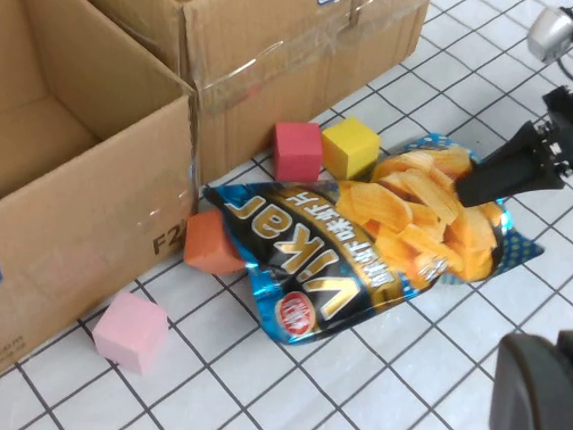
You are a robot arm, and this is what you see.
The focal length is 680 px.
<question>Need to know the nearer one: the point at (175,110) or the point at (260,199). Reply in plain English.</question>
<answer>It looks like the point at (175,110) is nearer.</answer>
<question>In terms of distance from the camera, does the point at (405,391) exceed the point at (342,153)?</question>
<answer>no</answer>
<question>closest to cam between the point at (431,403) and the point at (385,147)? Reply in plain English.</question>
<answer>The point at (431,403).</answer>
